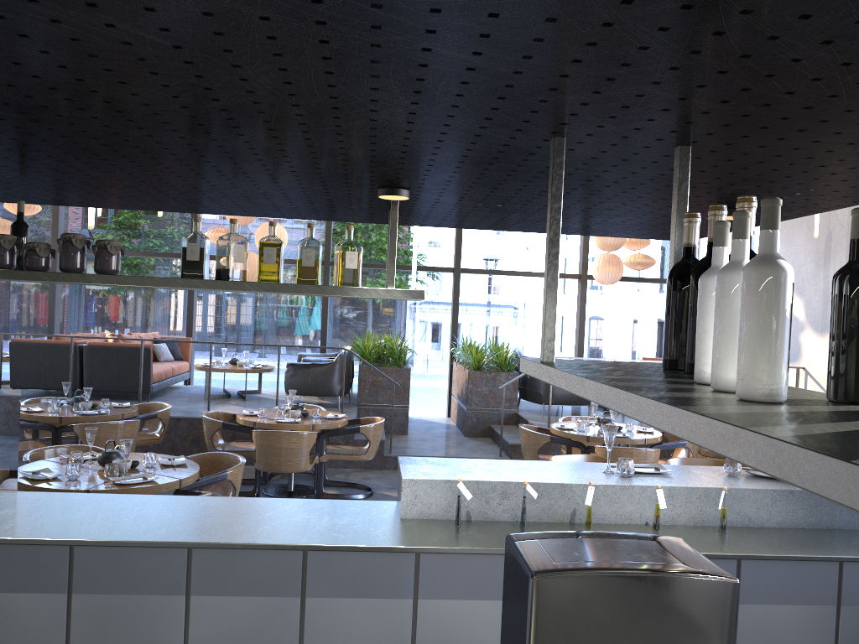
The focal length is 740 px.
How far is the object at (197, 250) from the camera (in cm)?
321.7
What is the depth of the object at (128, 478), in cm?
442.6
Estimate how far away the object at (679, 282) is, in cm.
178.1
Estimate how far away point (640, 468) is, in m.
3.736
